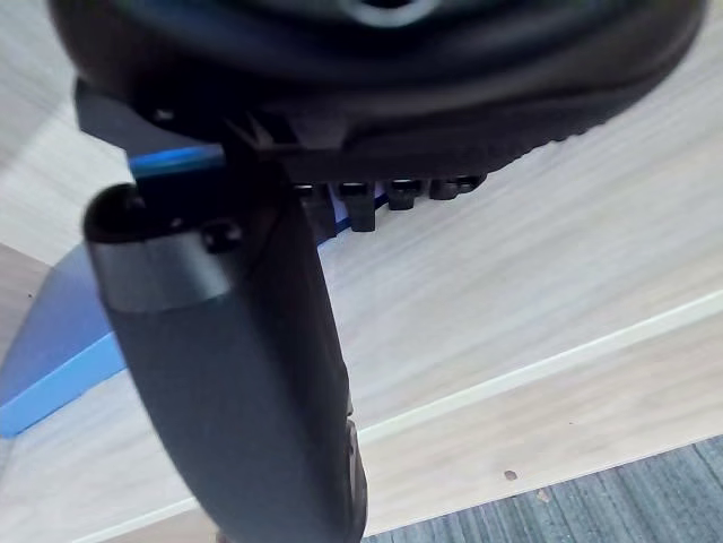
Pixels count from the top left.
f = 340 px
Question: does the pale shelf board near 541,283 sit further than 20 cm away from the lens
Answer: No.

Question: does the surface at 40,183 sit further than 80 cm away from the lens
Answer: No.

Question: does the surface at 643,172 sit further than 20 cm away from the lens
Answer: No.

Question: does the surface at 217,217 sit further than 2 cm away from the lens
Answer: Yes.

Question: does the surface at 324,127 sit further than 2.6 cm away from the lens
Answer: Yes.

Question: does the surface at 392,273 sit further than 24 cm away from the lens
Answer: No.

